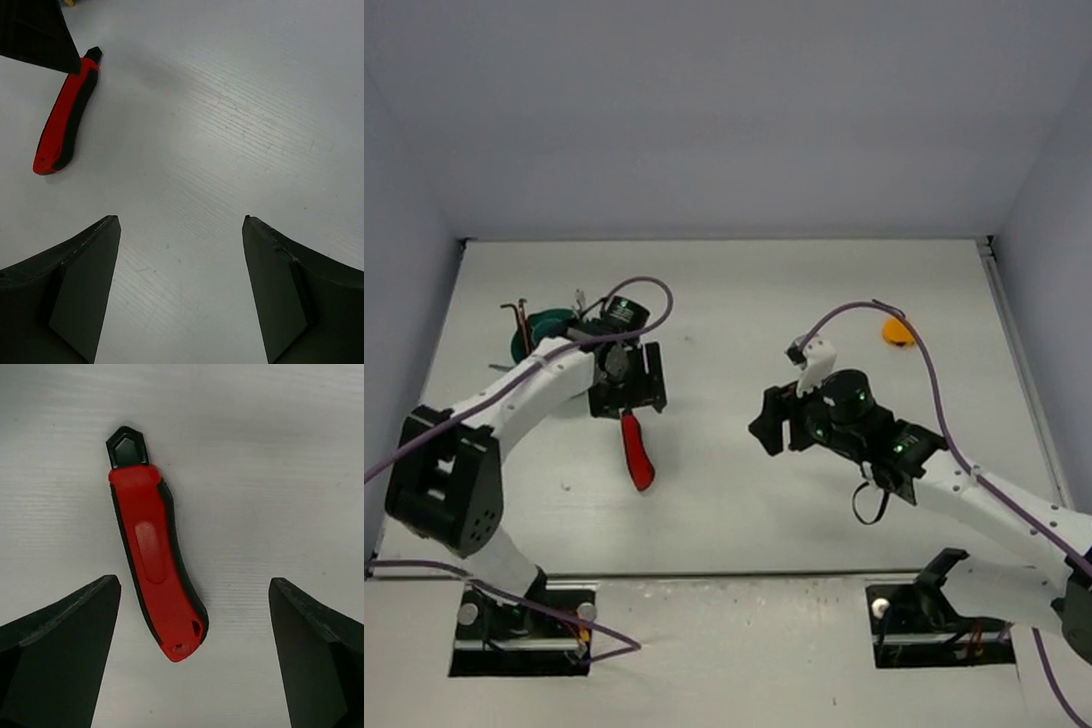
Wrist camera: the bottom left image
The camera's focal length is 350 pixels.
* **side offset the folding knife at (155, 563):** 2.4 centimetres left
